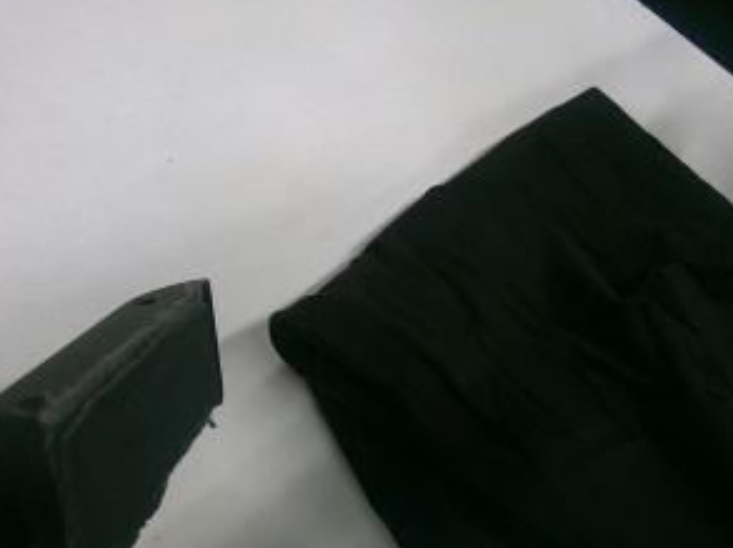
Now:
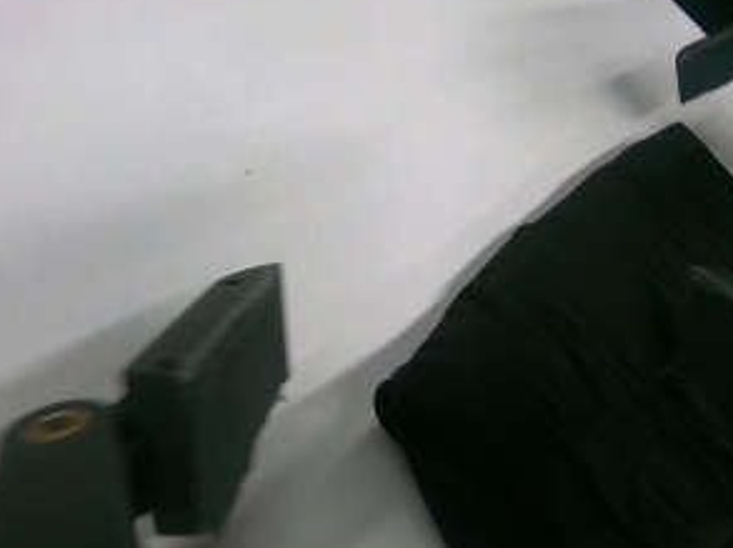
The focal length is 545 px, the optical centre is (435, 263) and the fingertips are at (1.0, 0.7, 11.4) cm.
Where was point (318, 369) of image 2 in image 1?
[233, 318]
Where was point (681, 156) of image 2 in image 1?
[595, 117]
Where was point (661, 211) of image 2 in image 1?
[579, 168]
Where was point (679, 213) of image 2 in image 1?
[598, 169]
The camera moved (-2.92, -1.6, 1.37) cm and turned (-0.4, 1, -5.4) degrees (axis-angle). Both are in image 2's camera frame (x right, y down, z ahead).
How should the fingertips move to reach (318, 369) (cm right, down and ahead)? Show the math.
Match in image 1: (233, 318)
Lens distortion: small
With the camera's turn undone = (233, 318) rotated by (0.4, -1, 5.4) degrees = (218, 295)
Parallax in x = 218 − 318 = -100 px
Pixels from centre = 218 − 435 = -217 px
Depth = (focal length × move right − pixels from centre × move ahead) / parallax = (545 × (-2.92) − (-217) × 1.37) / (-100) = (-1591.4 − (-297.29)) / (-100) = -1294.11 / (-100) = 12.9 cm
Right of the camera = (x − centre x) × depth / focal length = (318 − 435) × 12.9 / 545 = -2.8 cm
Down from the camera = (y − centre y) × depth / focal length = (369 − 263) × 12.9 / 545 = 2.5 cm
Offset = (right, down, depth) − fingertips = (-2.8, 2.5, 12.9) − (1.0, 0.7, 11.4) = (-3.8, 1.8, 1.5) cm
Between the fingers? no
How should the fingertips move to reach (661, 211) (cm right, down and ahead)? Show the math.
Match in image 1: (579, 168)
Lens distortion: small
With the camera's turn undone = (579, 168) rotated by (0.4, -1, 5.4) degrees = (577, 178)
Parallax in x = 577 − 661 = -84 px
Pixels from centre = 577 − 435 = 142 px
Depth = (focal length × move right − pixels from centre × move ahead) / parallax = (545 × (-2.92) − 142 × 1.37) / (-84) = (-1591.4 − 194.54) / (-84) = -1785.94 / (-84) = 21.3 cm
Right of the camera = (x − centre x) × depth / focal length = (661 − 435) × 21.3 / 545 = 8.8 cm
Down from the camera = (y − centre y) × depth / focal length = (211 − 263) × 21.3 / 545 = -2.0 cm
Offset = (right, down, depth) − fingertips = (8.8, -2.0, 21.3) − (1.0, 0.7, 11.4) = (7.8, -2.7, 9.9) cm
Between the fingers? no
